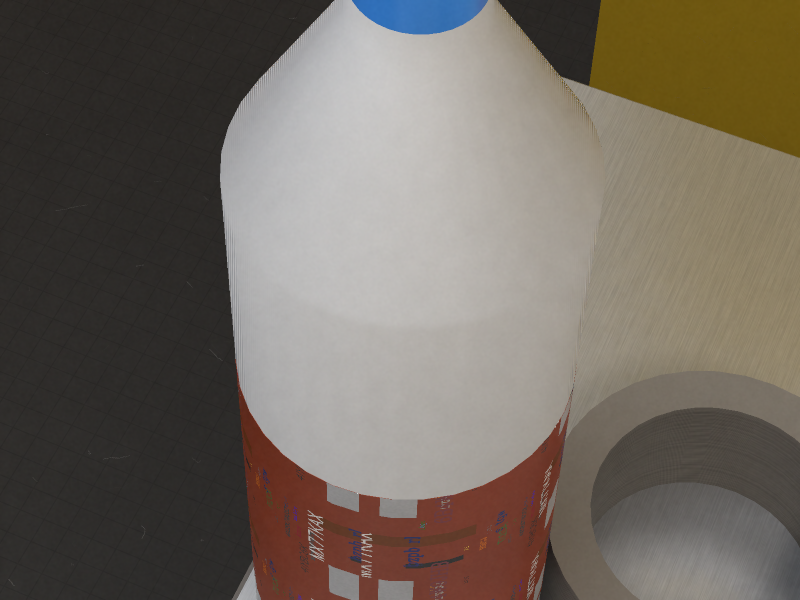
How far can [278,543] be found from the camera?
0.581 metres

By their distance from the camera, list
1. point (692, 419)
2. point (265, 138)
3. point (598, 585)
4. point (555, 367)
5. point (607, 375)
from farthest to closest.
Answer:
point (607, 375)
point (692, 419)
point (598, 585)
point (555, 367)
point (265, 138)

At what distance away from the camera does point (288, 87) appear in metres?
0.461

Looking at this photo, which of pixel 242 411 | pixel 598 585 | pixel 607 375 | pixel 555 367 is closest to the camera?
pixel 555 367

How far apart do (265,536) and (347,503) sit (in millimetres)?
62

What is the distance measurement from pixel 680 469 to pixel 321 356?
24.9 centimetres

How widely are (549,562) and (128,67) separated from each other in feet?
3.399

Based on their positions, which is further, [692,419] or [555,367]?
[692,419]

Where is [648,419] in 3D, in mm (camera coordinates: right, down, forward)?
(77, 37, 667)

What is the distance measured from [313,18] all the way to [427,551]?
1138mm

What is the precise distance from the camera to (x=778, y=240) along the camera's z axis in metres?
0.766

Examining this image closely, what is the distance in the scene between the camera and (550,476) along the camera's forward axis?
565 millimetres

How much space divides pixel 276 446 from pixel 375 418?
0.153 feet

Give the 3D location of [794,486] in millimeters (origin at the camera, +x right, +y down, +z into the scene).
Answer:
(126, 59, 681)

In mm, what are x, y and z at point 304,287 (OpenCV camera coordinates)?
(-21, -3, 466)

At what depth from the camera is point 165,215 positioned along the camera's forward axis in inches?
60.81

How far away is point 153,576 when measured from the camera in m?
1.383

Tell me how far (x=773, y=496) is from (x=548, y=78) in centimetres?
26.9

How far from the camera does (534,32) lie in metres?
1.648

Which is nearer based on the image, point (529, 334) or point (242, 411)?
point (529, 334)

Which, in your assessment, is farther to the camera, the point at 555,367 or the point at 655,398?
the point at 655,398

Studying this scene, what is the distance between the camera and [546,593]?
66.3cm

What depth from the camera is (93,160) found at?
1572 millimetres
